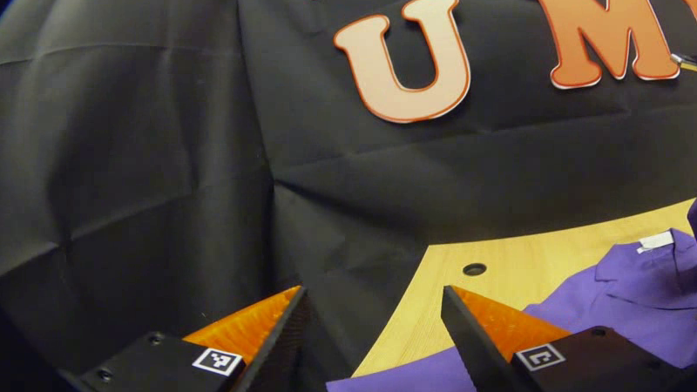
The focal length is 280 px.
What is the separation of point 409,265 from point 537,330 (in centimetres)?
71.5

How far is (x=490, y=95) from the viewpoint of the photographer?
470 millimetres

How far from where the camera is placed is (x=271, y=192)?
80.4 cm

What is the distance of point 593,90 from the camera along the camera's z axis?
1.120ft

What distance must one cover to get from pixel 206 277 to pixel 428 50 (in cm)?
76.4

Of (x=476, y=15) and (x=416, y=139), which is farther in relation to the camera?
(x=416, y=139)

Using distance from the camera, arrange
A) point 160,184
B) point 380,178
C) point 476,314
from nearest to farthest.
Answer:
point 476,314
point 160,184
point 380,178

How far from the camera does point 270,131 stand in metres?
0.765

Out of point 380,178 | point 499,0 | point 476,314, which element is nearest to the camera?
point 476,314

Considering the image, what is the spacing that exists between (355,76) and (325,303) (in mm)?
749

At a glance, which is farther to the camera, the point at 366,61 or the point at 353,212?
the point at 353,212

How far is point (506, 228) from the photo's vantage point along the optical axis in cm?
59.3

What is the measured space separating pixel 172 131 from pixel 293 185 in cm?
38.9

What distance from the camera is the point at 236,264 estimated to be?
665mm

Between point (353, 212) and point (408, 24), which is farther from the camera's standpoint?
point (353, 212)

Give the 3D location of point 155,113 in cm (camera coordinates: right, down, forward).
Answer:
(-43.4, -19.1, 48.4)

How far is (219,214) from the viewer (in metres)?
0.638

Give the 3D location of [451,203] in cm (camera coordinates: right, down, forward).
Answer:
(24.7, 2.4, 63.8)

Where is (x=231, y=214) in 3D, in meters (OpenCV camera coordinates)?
(-0.300, 0.059, 0.670)

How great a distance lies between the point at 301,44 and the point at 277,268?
72.5 centimetres

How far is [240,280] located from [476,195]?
63.5cm

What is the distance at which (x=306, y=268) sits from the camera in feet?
2.730

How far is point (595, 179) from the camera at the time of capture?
42.5 centimetres
